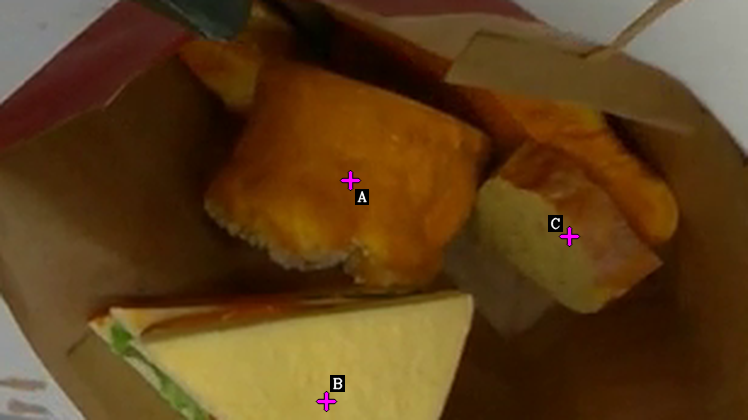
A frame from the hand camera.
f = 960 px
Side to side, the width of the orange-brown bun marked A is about 4.3 inches.
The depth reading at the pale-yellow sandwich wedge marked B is 14.4 inches.
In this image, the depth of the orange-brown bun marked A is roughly 16.5 inches.
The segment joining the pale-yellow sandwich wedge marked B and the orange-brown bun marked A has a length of 3.9 inches.
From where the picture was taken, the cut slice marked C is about 17.1 inches away.
